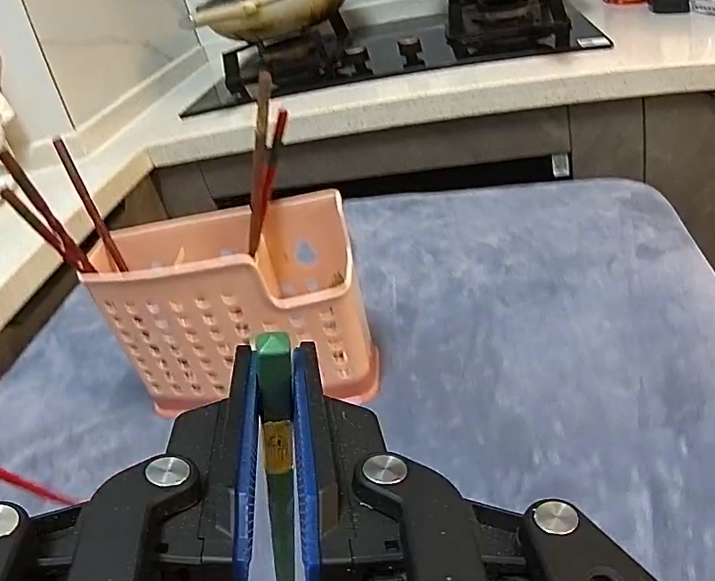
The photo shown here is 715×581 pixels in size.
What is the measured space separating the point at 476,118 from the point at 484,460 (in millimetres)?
544

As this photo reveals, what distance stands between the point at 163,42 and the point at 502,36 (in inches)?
30.85

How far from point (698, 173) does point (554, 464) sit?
64.4cm

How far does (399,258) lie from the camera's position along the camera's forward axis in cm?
54.2

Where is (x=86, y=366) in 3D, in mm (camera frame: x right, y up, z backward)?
(-265, -81, -499)

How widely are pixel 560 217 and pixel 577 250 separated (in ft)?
0.191

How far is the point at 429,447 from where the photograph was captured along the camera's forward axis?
0.363 meters

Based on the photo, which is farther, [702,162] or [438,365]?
[702,162]

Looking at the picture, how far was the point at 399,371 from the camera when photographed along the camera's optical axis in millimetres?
425

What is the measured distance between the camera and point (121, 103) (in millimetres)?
983

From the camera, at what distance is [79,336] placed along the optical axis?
544mm

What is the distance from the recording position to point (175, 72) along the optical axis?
1.175 meters

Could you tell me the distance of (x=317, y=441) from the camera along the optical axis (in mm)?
86

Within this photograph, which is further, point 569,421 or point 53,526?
point 569,421

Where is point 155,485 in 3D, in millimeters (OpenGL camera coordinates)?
(-28, -29, -72)

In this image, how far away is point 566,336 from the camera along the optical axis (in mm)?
412

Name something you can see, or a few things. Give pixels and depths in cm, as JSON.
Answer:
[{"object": "green chopstick", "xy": [273, 356], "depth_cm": 10.9}]

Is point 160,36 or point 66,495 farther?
point 160,36
